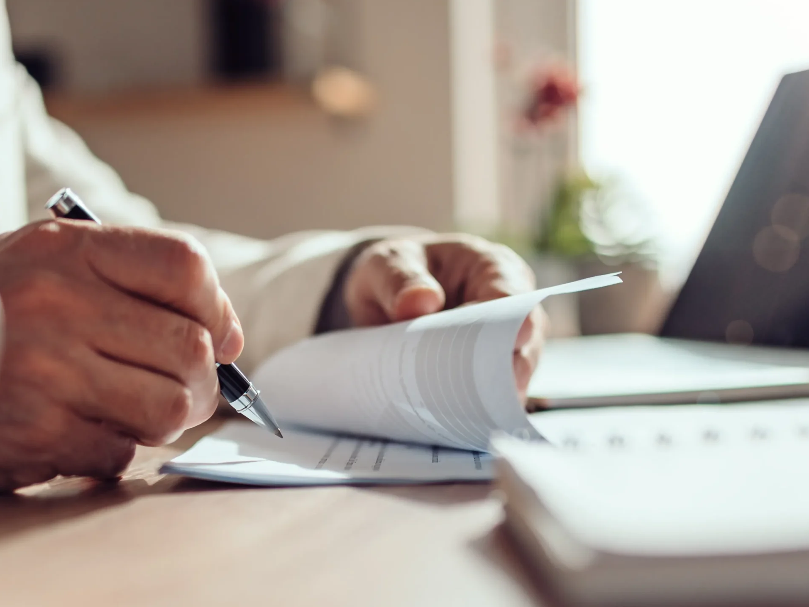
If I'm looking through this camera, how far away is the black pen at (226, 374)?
Approx. 49 centimeters
